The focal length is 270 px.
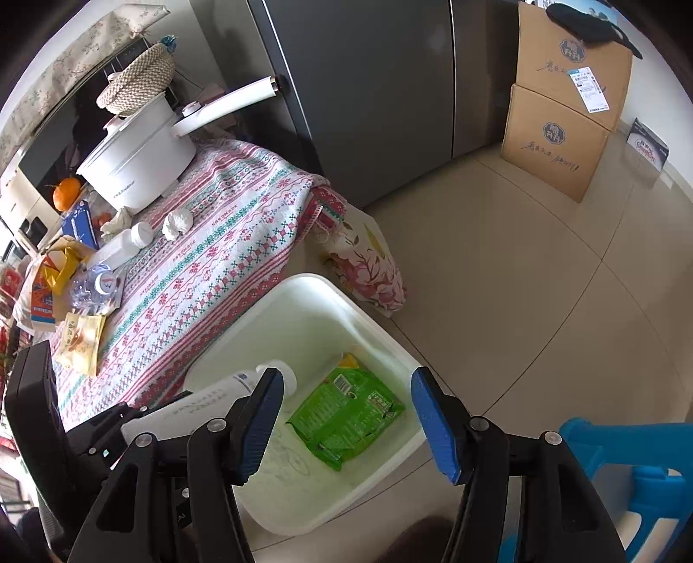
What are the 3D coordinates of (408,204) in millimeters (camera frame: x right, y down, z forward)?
(158, -263, 656)

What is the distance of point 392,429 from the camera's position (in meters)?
0.401

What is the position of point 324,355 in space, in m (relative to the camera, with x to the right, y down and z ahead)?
(-0.041, 0.087, 0.449)

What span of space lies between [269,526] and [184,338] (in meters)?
0.205

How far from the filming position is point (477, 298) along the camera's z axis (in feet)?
1.682

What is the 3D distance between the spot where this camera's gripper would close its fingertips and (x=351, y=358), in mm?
338

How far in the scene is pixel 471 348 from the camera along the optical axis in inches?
18.57

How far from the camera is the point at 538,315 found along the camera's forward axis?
468 millimetres

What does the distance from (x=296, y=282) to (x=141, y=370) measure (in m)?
0.208

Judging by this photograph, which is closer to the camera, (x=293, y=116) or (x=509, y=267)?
(x=293, y=116)

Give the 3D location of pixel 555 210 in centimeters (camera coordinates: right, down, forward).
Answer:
(61.2, -27.6, 57.3)

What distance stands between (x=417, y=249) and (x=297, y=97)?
16.16 inches

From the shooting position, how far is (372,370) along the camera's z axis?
0.415 meters

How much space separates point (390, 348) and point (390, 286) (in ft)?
0.624

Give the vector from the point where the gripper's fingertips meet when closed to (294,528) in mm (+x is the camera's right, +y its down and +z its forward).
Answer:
(-50, 168, 47)

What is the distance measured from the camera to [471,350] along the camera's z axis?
0.470 m

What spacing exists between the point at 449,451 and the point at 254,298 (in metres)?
0.257

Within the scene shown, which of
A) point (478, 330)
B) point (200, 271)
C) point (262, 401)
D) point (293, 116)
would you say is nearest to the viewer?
point (262, 401)

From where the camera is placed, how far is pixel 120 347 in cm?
24.8

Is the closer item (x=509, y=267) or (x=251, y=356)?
(x=251, y=356)

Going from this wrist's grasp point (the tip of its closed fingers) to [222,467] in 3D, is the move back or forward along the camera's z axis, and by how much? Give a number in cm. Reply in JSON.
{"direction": "back", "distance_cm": 7.2}

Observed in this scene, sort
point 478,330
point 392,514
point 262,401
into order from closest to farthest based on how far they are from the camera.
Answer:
point 262,401
point 392,514
point 478,330

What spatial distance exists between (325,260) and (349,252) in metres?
0.053

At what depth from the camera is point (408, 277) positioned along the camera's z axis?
0.561 m

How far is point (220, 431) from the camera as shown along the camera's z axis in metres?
0.069

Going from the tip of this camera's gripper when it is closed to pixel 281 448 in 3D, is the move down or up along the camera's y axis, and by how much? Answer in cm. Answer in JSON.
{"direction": "down", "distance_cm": 17.9}
